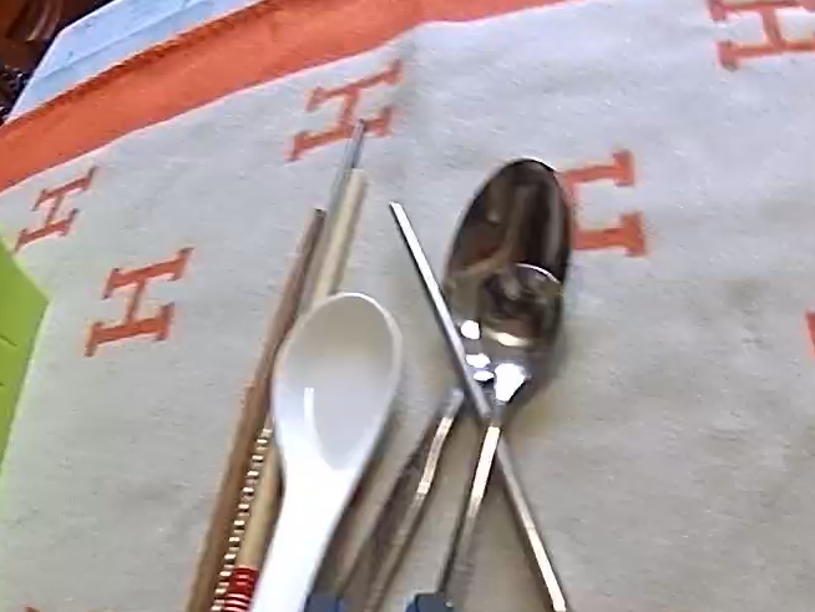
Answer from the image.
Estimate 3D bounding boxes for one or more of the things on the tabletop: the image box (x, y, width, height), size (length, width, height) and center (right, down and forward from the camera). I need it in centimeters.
- metal spoon: [440, 263, 123, 339]; [8.7, 2.3, 1.9]; [1.8, 3.0, 19.5] cm

